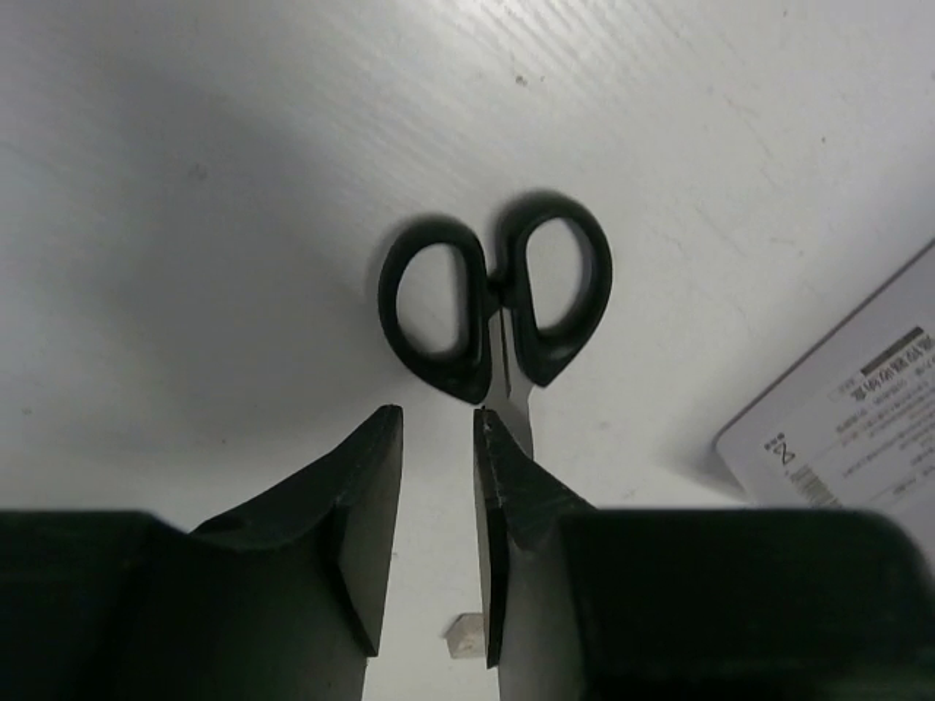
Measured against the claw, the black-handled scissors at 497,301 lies right.
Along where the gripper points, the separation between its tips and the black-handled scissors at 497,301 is 2.9 centimeters.
